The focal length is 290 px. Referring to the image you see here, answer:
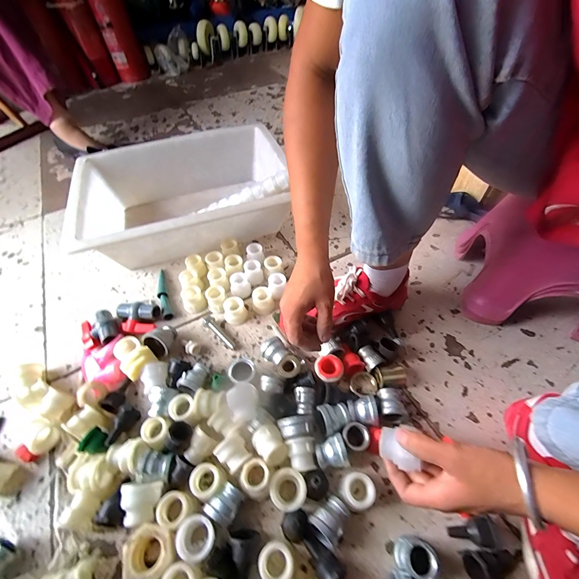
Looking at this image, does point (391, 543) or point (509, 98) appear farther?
point (391, 543)

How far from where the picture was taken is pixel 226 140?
75.8 cm

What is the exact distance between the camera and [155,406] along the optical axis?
0.430m

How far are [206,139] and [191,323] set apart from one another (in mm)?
483

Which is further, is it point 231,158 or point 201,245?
point 231,158

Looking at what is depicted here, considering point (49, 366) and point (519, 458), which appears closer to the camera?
point (519, 458)

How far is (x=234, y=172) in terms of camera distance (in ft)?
2.631

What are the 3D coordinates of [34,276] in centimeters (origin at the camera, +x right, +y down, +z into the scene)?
(-55.1, -2.8, 63.6)

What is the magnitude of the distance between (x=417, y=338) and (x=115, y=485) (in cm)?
50.8

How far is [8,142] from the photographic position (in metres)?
0.990

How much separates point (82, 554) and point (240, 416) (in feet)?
0.739

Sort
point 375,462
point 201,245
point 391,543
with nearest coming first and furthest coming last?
1. point 391,543
2. point 375,462
3. point 201,245

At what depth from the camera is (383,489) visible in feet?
1.273

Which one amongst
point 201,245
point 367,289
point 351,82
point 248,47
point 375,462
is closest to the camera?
point 351,82

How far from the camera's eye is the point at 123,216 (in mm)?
757

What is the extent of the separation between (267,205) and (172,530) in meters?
0.513

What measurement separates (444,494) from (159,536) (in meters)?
0.315

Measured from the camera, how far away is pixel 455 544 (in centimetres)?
35.0

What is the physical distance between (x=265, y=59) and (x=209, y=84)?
1.428 feet

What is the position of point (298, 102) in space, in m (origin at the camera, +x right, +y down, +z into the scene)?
(0.011, -0.217, 0.342)

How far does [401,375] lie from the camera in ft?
1.480

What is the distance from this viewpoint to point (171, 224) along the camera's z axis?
535 mm

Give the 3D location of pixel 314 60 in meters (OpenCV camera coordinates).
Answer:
(0.026, -0.244, 0.314)
